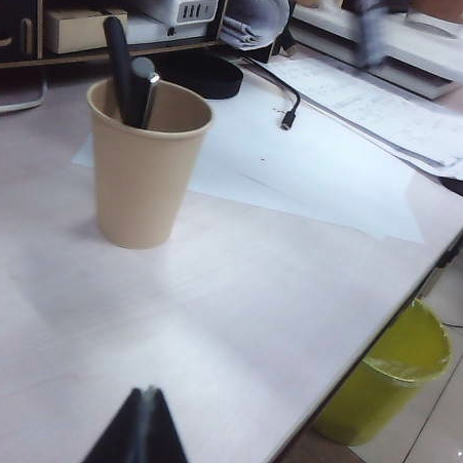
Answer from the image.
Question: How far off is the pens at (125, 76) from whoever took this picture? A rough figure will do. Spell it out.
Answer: twenty-five centimetres

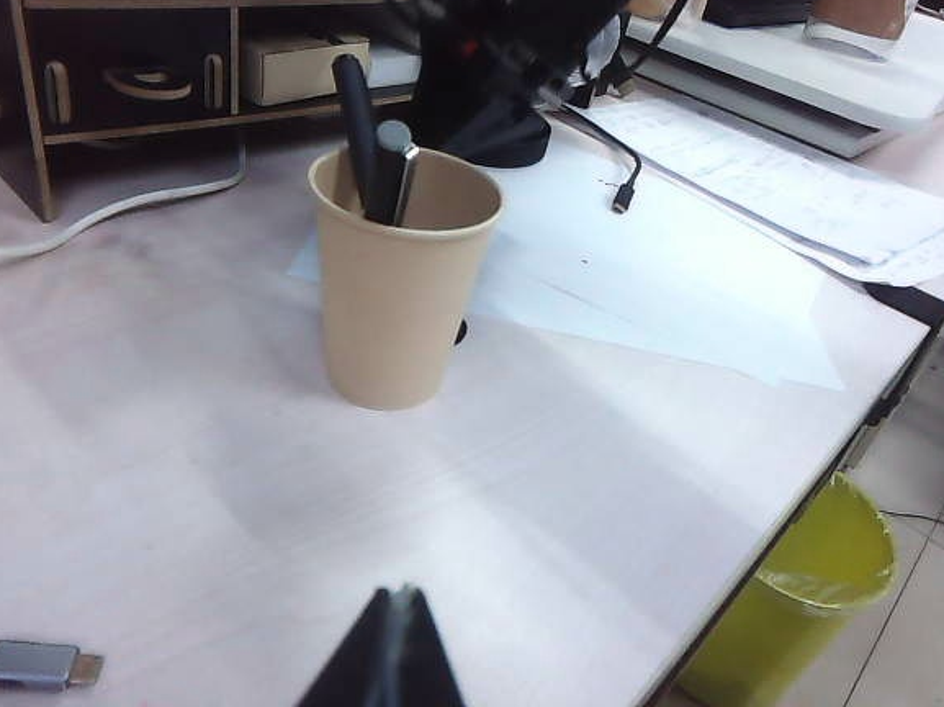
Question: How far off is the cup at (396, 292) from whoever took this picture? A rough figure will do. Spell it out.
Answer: twenty-seven centimetres

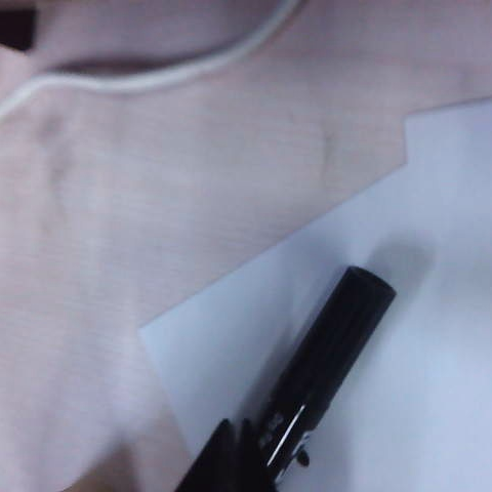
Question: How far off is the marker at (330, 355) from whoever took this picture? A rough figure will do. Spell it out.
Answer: thirteen centimetres

